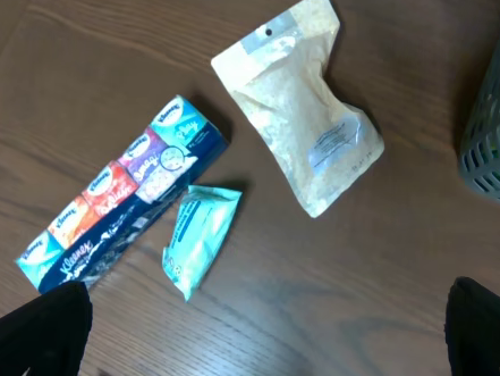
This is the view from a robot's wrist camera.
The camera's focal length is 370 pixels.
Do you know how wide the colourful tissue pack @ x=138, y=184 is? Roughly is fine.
My estimate is 8 cm.
